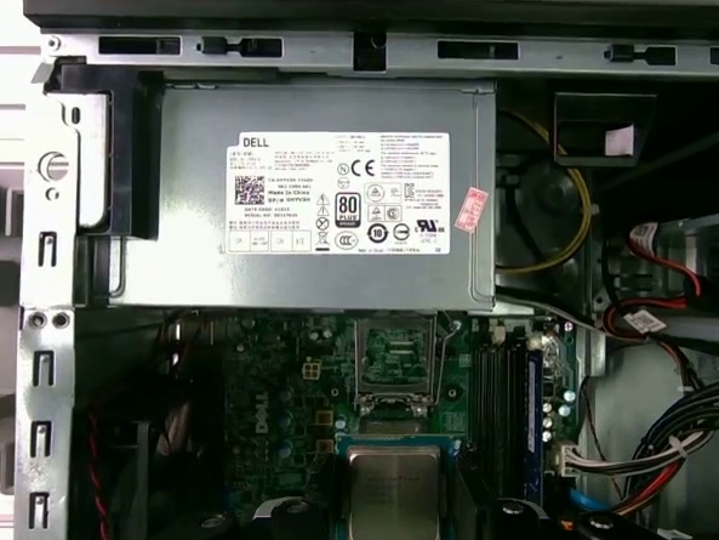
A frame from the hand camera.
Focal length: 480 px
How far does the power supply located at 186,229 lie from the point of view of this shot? Roughly 16.7 cm.
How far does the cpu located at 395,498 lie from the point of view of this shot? Roughly 14.8 cm.
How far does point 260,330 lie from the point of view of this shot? Roughly 30.7 cm.
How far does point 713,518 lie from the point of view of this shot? Roughly 31.4 cm.
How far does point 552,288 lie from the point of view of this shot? Roughly 31.4 cm.
